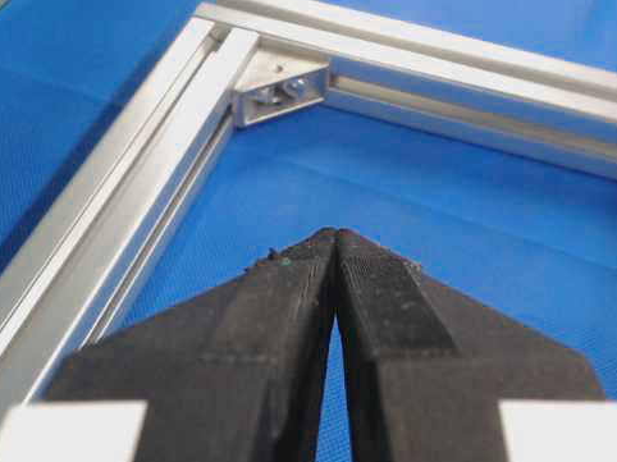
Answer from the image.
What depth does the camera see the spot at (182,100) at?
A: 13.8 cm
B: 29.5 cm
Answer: B
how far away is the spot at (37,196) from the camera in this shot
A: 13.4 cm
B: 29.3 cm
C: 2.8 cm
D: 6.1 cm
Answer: B
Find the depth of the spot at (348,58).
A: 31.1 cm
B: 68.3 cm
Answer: A
